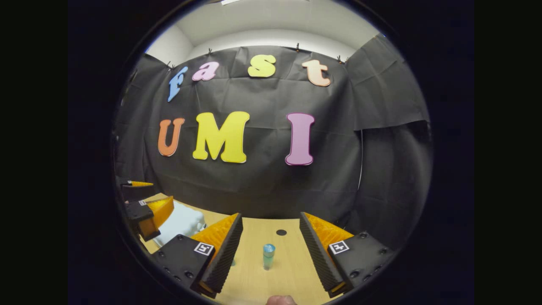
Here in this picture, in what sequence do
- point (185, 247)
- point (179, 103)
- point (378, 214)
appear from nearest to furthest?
point (185, 247), point (378, 214), point (179, 103)

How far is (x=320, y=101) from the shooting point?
72.3cm

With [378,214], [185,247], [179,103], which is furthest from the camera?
[179,103]

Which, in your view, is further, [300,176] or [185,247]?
[300,176]

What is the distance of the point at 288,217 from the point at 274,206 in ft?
0.429

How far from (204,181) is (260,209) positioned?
39.5 centimetres

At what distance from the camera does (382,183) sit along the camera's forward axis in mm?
617

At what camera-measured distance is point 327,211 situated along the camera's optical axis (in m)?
0.816

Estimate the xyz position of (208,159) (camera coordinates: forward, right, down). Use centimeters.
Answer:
(77.6, -35.8, -3.9)

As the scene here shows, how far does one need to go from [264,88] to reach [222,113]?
0.306m

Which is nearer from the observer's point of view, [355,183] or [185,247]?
[185,247]

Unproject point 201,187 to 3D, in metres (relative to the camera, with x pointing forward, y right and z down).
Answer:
(0.796, -0.422, 0.156)

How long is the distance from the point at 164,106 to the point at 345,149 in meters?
1.358

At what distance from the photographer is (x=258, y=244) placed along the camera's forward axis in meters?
0.553

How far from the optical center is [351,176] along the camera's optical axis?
0.800 m

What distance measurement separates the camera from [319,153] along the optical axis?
77.2 centimetres

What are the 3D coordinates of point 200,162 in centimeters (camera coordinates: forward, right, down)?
(77.6, -41.2, -2.5)

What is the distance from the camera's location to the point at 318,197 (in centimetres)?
80.1

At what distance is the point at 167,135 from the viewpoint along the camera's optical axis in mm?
777

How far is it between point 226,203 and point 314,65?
4.016 ft

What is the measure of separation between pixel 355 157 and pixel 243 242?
0.865 metres

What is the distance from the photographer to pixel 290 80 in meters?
0.716

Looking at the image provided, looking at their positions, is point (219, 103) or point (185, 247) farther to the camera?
point (219, 103)
